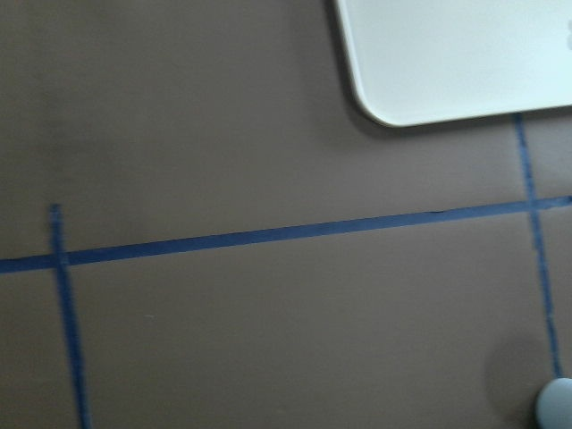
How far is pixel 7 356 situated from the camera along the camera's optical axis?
0.281 m

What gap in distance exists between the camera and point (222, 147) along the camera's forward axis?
31.0 centimetres

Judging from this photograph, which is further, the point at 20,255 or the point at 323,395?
the point at 323,395

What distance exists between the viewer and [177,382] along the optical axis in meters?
0.298

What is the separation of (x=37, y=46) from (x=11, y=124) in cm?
5.9

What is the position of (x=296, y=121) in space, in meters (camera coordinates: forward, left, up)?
(0.320, -0.008, 0.073)

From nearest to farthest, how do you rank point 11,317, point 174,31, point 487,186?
point 11,317 → point 174,31 → point 487,186

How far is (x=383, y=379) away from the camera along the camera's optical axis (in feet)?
1.063

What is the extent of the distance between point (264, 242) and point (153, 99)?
133 millimetres

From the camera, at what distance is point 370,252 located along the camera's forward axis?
0.326 meters

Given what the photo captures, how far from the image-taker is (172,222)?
30.2cm

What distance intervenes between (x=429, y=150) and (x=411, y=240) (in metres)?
0.075

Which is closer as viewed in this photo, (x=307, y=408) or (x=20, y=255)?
(x=20, y=255)

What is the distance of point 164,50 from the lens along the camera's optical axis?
307 millimetres

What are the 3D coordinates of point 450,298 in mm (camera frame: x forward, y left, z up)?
(336, -133, -66)

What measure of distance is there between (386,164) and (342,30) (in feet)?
0.363

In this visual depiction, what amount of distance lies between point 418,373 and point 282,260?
14.1 centimetres

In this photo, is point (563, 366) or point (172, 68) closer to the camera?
point (172, 68)

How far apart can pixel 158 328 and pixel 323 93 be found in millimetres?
215

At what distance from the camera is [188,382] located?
11.78 inches

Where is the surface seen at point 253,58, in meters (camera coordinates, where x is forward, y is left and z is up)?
(0.317, 0.025, 0.121)

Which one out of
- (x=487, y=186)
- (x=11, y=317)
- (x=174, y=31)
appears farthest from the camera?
(x=487, y=186)

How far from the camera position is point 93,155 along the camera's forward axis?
0.295m
